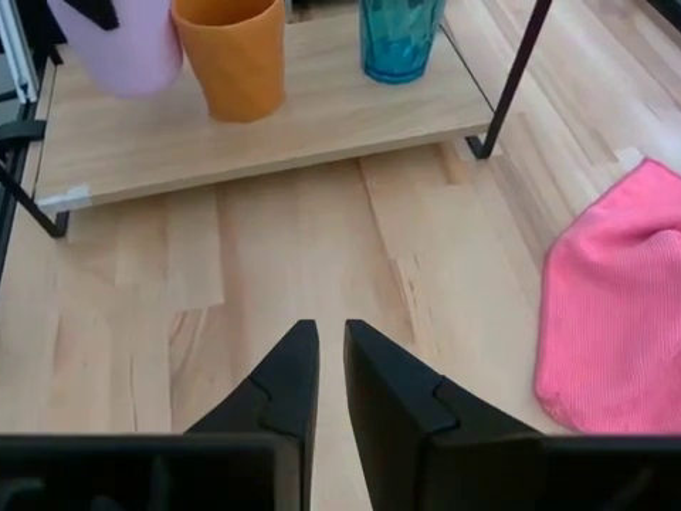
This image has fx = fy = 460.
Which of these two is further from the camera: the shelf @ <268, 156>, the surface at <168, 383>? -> The shelf @ <268, 156>.
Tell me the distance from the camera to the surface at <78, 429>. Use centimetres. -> 30.6 cm.
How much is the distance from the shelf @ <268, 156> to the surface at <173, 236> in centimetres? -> 11.0 cm.
